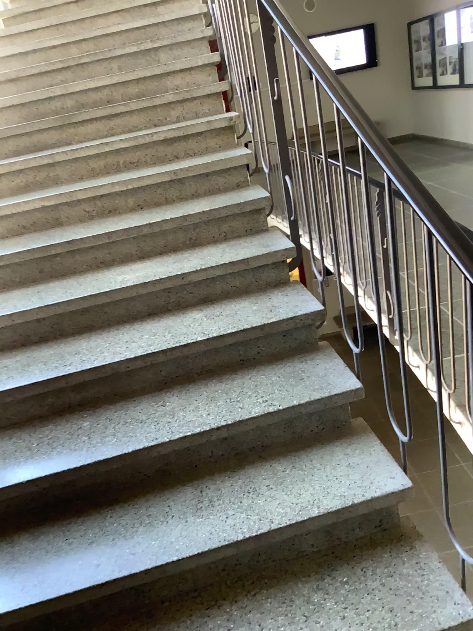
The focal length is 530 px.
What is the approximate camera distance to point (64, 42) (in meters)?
3.58

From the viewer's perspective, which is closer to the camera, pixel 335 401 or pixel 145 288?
pixel 335 401

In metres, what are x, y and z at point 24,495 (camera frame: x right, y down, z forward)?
(-0.64, 0.57, 1.61)

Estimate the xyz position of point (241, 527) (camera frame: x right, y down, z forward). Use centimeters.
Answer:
(2, 60, 143)

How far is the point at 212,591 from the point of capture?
144cm

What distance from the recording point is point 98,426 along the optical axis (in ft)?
5.66

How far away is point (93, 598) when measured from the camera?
55.7 inches

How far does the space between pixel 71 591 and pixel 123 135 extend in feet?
7.26

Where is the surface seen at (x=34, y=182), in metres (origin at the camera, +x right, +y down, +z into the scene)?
(-1.04, -0.65, 2.73)

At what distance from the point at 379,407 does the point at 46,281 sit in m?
1.48

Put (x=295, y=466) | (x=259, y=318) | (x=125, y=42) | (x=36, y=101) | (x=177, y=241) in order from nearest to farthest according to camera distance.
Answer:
(x=295, y=466), (x=259, y=318), (x=177, y=241), (x=36, y=101), (x=125, y=42)

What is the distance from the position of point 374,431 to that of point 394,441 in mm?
118

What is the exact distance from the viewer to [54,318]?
6.71 ft

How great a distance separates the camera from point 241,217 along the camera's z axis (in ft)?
7.67

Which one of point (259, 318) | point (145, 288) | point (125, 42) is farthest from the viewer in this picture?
point (125, 42)

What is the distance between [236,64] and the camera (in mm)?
2451

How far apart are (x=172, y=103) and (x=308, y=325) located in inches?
67.5

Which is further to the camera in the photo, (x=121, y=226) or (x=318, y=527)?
(x=121, y=226)

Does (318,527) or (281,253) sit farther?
(281,253)

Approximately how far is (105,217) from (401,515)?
1799mm

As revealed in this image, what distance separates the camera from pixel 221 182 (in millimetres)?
2564

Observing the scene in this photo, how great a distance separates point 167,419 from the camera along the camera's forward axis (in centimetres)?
168

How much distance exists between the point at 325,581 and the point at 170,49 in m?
3.08
